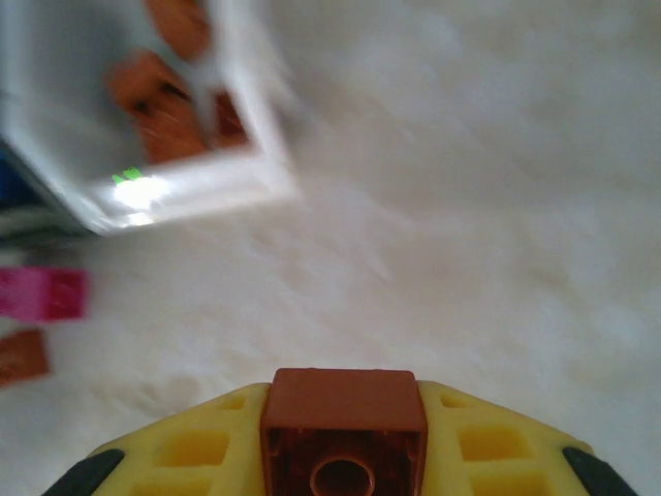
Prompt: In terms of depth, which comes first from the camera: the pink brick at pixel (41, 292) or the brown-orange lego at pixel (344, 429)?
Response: brown-orange lego

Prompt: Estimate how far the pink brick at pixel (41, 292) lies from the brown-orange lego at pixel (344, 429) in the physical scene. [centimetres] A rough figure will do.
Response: 23

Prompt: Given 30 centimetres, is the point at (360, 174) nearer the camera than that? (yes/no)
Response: Yes.

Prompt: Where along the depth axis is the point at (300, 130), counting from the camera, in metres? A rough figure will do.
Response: 0.23

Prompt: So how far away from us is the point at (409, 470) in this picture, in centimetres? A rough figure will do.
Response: 6

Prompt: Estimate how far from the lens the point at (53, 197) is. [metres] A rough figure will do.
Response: 0.21

